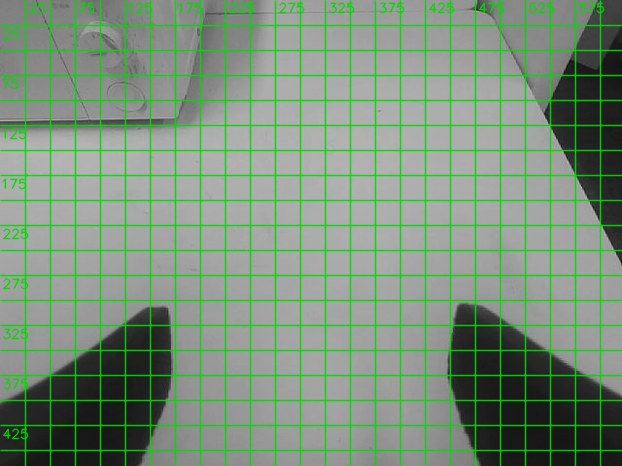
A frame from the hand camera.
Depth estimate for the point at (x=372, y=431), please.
0.334 m

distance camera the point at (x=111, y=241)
0.437 m

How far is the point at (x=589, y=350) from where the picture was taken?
0.372 m

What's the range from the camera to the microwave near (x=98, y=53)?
0.437 m

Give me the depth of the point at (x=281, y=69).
0.607 m

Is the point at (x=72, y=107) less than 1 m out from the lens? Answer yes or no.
Yes

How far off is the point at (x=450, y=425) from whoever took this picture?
0.337 m

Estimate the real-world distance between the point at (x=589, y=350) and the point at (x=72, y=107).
0.520 m

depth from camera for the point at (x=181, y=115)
0.549 m

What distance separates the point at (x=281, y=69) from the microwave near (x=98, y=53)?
0.231 m

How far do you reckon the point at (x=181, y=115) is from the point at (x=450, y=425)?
0.412 m

